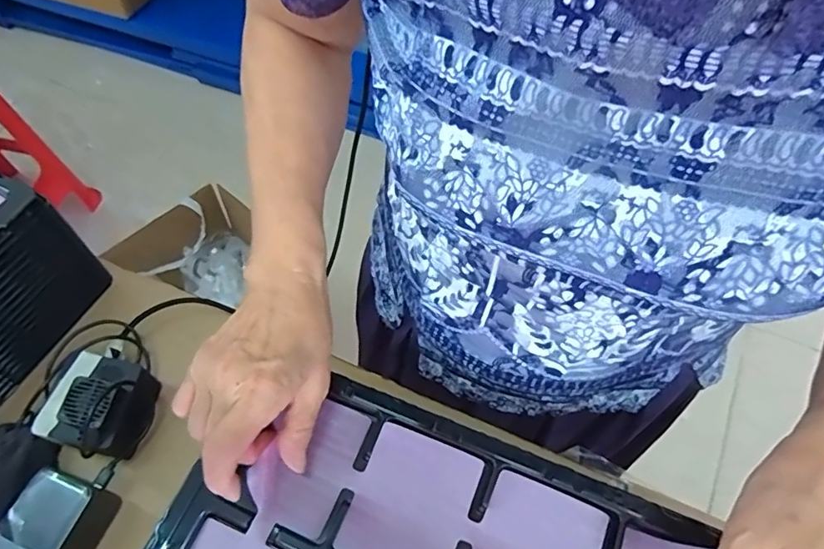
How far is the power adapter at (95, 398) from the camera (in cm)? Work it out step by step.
Edge pixels: (53, 385), (151, 426)
Real size ~ 9.3 cm
Apparent size = sqrt((151 - 53)**2 + (426 - 385)**2) = 106 px
Focal length ~ 510 px
Distance = focal length * real size / apparent size = 510 * 9.3 / 106 = 44.7 cm
